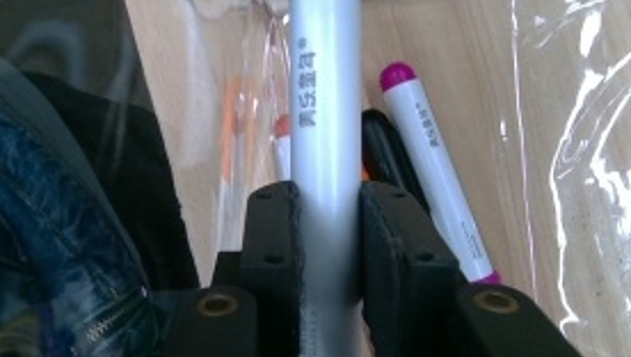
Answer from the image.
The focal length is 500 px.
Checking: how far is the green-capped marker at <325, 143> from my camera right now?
The green-capped marker at <325, 143> sits about 9.0 centimetres away.

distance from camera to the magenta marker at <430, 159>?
19.4 centimetres, roughly.

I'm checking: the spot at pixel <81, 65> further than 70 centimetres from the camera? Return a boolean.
false

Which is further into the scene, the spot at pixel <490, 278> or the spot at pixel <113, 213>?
The spot at pixel <113, 213>, it's more distant.

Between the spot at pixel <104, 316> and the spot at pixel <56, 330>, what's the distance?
About 2.3 centimetres apart.

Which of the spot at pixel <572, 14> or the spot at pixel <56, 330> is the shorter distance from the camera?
Closer: the spot at pixel <572, 14>

